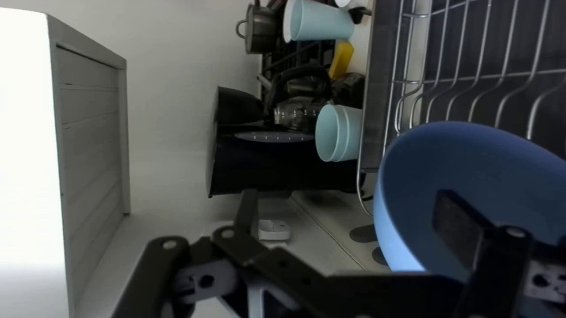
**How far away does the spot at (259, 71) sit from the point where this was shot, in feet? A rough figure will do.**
5 ft

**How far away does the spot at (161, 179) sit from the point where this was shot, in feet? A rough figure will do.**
3 ft

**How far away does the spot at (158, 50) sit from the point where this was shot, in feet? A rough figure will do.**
5 ft

